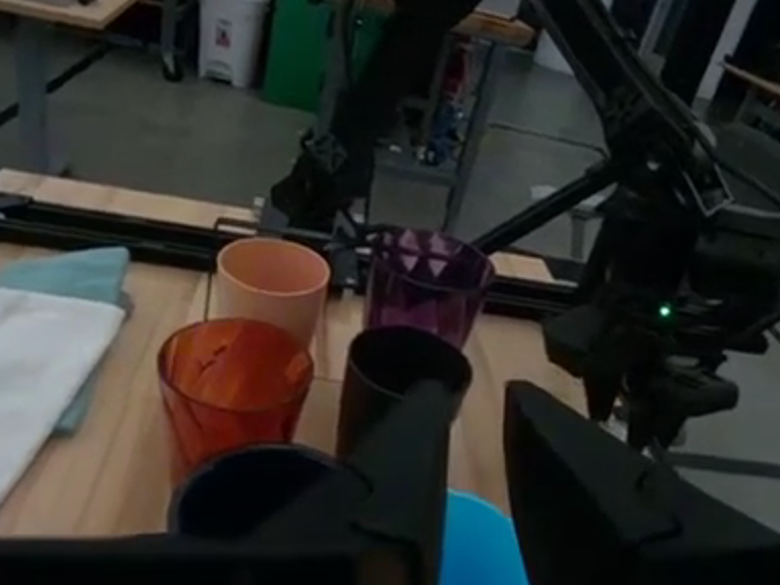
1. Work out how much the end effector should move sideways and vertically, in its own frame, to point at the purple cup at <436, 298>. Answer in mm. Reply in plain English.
To center the purple cup at <436, 298> on the tool axis, the gripper moves 4 mm left and 94 mm down.
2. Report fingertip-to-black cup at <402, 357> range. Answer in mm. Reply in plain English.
Right now, the black cup at <402, 357> is 322 mm from the gripper tips.
